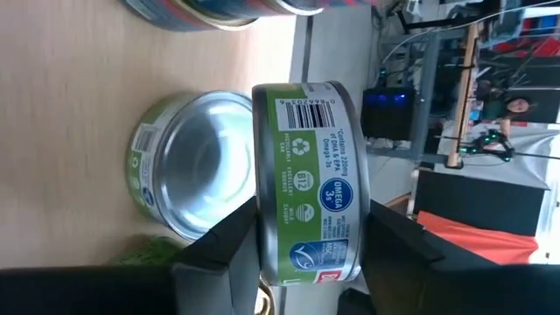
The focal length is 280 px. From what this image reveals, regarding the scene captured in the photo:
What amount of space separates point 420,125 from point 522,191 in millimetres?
2119

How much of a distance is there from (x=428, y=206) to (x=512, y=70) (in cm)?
209.6

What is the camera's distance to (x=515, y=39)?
3348 mm

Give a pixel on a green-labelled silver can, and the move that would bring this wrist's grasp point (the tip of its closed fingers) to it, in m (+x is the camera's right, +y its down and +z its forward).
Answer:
[305, 175], offset (-0.004, -0.013, -0.024)

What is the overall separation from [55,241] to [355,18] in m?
2.96

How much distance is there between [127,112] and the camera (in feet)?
0.47

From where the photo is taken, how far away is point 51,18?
0.12 m

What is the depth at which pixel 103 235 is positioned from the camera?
0.468 ft

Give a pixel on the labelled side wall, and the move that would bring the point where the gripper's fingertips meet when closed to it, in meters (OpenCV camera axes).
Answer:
(305,201), offset (-0.005, -0.006, -0.024)

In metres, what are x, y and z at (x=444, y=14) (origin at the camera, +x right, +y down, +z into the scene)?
(1.956, -1.772, 3.445)

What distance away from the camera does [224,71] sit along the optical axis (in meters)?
0.19

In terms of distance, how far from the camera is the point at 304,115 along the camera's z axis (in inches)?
3.61

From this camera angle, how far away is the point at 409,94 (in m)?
2.76

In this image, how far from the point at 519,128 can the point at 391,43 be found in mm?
1894

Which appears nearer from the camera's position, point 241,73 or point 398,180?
point 241,73

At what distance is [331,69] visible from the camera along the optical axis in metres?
2.43

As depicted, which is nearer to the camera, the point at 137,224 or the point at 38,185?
the point at 38,185

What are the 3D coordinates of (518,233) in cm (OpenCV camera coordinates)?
(300.1, 96.1, 361.4)
